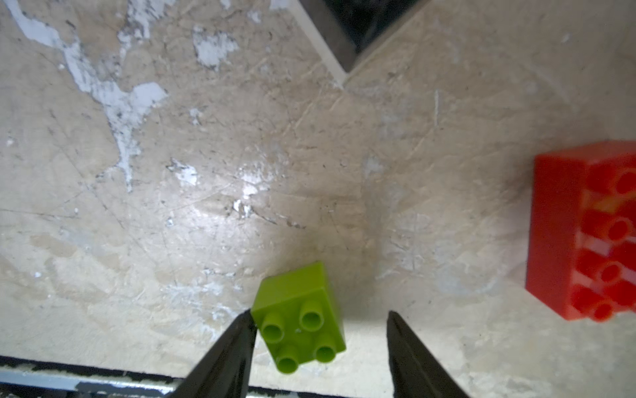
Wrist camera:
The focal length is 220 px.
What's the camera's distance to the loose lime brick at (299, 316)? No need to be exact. 0.09 m
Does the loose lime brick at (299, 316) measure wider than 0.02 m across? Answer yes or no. yes
